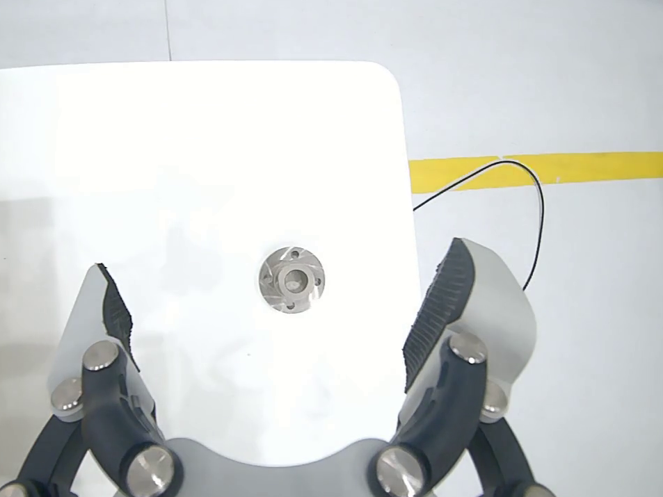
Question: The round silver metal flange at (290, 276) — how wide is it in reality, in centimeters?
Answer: I'd estimate 5.6cm.

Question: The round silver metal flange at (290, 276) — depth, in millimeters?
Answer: The camera is 278mm from the round silver metal flange at (290, 276).

